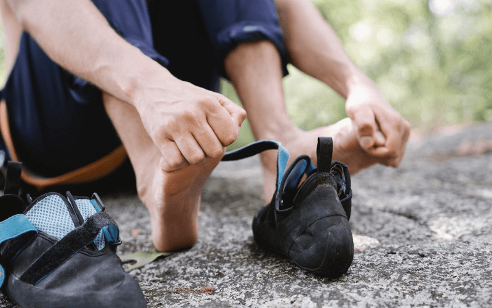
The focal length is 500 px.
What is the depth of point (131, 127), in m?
0.81
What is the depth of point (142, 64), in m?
0.72
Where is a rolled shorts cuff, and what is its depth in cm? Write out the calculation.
Pixel: (249, 36)
Edges: (215, 42), (283, 39)
Apparent size = √((283 - 215)² + (42 - 39)²) = 68 px
Physical size ≈ 13.0 cm
Depth = focal length × physical size / apparent size = 500 × 13.0 / 68 = 95.6 cm
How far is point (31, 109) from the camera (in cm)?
101.7
